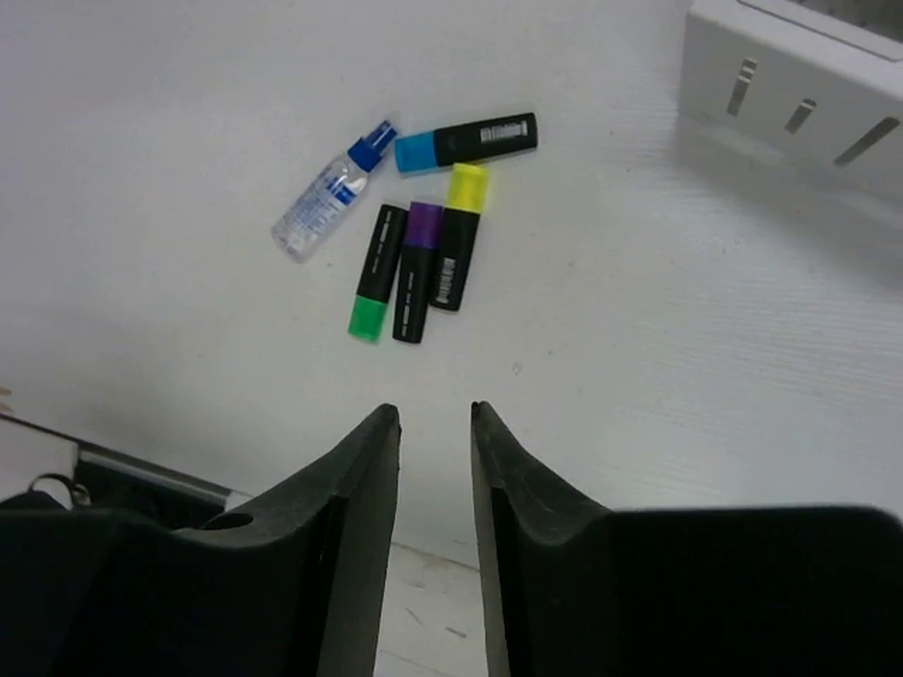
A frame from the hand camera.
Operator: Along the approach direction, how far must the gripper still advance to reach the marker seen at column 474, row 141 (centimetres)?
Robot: Roughly 27.4 centimeters.
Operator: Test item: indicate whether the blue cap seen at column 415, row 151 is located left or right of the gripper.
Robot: Left.
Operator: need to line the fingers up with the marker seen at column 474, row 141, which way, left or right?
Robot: For the marker seen at column 474, row 141, it's right.
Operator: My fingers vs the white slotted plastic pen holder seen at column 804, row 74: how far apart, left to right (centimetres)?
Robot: Close to 14.8 centimeters to the right.
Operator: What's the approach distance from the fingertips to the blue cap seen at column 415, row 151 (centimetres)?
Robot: About 28.4 centimeters.
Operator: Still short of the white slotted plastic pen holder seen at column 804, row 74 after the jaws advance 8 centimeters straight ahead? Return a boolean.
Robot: true
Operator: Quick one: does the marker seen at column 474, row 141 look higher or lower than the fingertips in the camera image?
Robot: In the camera image, the marker seen at column 474, row 141 appears higher than the fingertips.
